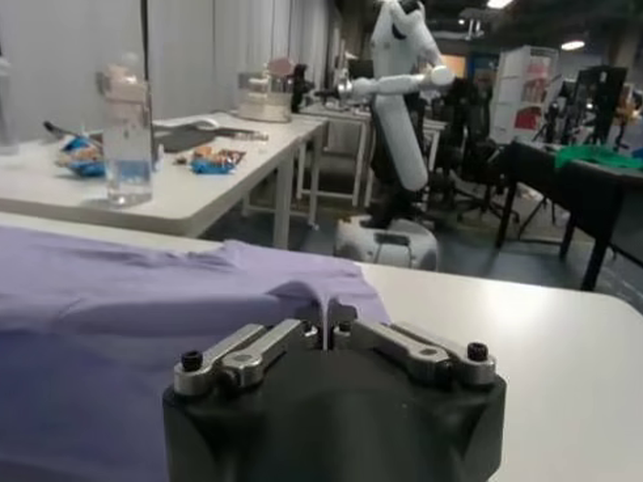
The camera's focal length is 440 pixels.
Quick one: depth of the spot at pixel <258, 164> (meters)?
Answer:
About 1.106m
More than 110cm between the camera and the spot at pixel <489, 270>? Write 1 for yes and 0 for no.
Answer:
1
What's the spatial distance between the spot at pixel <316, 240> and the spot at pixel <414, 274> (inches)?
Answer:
About 91.0in
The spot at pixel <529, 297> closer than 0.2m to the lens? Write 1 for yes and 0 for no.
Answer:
0
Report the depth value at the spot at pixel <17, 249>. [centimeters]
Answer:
About 49.0cm
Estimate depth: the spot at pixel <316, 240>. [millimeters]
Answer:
About 2844mm
